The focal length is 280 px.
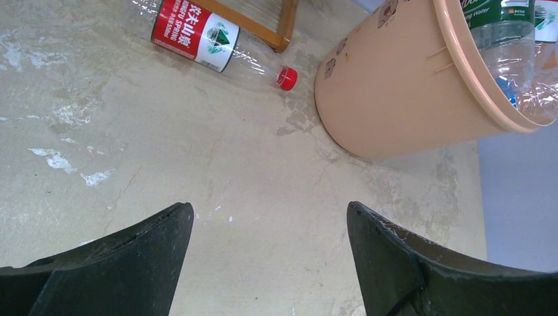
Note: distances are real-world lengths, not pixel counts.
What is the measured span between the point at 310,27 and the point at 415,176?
1.158 feet

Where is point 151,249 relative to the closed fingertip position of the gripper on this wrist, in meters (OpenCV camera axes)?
(-0.040, 0.007, -0.048)

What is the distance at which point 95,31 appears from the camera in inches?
12.76

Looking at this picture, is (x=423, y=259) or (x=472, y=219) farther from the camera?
(x=472, y=219)

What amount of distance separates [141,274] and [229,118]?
311mm

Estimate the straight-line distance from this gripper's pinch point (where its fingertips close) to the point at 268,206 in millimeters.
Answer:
247

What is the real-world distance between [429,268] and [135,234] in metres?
0.090

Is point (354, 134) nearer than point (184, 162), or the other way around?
point (184, 162)

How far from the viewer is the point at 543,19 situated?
0.326 metres

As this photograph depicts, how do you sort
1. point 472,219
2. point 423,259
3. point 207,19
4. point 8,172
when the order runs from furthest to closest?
point 472,219
point 207,19
point 8,172
point 423,259

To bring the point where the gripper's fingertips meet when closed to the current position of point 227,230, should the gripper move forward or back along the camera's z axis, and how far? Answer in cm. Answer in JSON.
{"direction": "forward", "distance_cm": 20.8}

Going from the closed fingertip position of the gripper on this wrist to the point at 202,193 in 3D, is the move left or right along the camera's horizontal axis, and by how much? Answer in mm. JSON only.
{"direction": "left", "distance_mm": 92}

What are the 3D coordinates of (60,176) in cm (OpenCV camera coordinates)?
(-22.4, 1.5, 28.2)

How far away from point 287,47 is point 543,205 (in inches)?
25.36

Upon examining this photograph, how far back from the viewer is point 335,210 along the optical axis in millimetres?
449

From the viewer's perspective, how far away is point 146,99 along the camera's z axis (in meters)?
0.338

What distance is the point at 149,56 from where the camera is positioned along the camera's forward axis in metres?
0.349

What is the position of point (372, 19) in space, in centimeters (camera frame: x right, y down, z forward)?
(11.5, -18.1, 35.9)

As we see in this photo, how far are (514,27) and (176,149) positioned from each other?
0.369 m

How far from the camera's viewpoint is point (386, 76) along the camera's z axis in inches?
13.09

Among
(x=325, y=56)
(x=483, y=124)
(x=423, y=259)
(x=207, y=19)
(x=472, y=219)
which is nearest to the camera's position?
(x=423, y=259)

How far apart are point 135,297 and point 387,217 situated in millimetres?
481

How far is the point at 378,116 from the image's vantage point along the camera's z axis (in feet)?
1.213

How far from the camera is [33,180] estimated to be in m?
0.271

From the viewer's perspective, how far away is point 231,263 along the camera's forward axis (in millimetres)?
351

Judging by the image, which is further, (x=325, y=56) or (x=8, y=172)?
(x=325, y=56)

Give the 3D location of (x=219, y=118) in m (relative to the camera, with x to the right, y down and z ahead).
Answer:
(-0.085, -0.057, 0.380)
